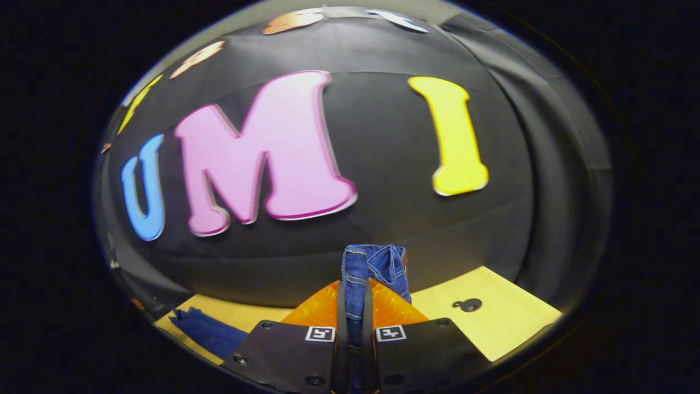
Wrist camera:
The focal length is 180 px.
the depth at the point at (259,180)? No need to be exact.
33 cm
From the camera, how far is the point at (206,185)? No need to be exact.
31 cm
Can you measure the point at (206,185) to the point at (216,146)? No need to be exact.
11 cm
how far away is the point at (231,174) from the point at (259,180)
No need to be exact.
7 cm
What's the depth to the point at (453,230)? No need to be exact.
40 cm
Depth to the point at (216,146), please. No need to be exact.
30 cm
